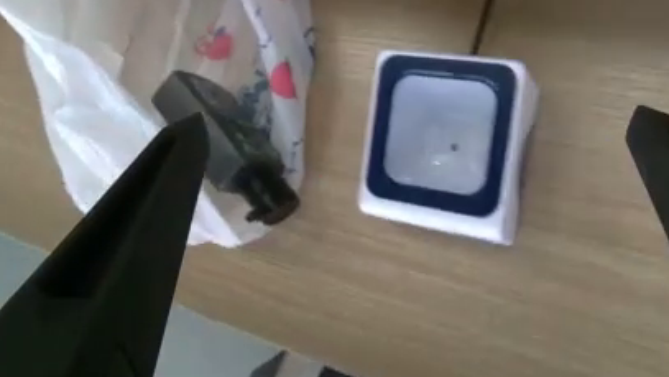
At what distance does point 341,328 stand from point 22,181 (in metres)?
0.361

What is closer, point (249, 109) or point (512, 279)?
point (512, 279)

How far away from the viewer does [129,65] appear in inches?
19.15

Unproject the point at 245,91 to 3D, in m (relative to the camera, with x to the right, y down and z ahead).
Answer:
(-0.071, -0.080, 0.441)

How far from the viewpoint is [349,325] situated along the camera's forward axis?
386 millimetres

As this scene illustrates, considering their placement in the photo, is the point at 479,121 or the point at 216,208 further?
the point at 216,208

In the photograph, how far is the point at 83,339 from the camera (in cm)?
7.3

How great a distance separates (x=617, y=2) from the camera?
32.3cm

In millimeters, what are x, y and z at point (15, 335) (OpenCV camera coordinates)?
(-41, 19, 73)

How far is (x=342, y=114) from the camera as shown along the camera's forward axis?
39.9cm

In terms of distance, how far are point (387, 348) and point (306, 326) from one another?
0.063 meters

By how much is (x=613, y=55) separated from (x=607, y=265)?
0.432 ft

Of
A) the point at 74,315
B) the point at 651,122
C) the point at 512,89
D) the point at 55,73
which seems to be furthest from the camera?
the point at 55,73

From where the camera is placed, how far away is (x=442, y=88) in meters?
0.306

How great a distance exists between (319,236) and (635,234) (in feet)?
0.692

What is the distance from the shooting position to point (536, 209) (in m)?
0.337

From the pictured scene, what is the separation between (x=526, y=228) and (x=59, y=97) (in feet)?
1.084

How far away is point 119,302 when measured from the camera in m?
0.083

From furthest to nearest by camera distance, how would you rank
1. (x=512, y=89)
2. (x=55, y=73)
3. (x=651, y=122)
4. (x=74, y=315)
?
(x=55, y=73)
(x=512, y=89)
(x=651, y=122)
(x=74, y=315)

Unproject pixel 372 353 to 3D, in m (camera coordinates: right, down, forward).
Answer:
(0.027, 0.113, 0.378)

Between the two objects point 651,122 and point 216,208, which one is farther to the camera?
point 216,208

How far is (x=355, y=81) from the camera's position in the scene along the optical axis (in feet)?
1.302

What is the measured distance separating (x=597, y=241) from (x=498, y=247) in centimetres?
6.0
